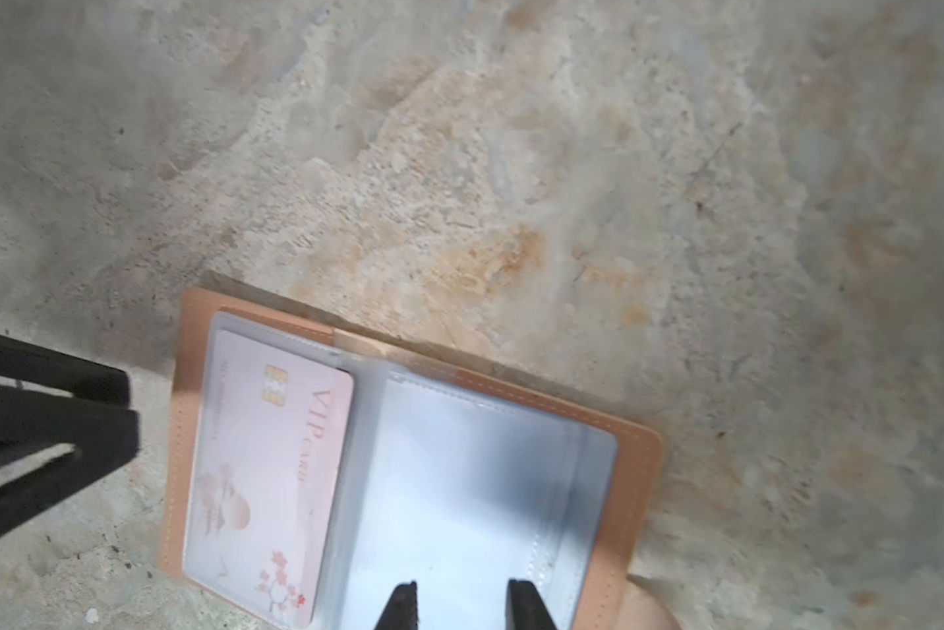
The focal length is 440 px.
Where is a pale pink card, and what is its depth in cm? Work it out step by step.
Pixel: (269, 471)
Edges: (236, 604), (285, 350)
Span in the image = sqrt((285 - 236)^2 + (604 - 350)^2) = 259 px
Physical span ≈ 9.2 cm
Distance = focal length * physical span / span in the image = 440 * 9.2 / 259 = 15.6 cm
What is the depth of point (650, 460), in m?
0.120
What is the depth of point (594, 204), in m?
0.119
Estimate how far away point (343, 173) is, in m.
0.141
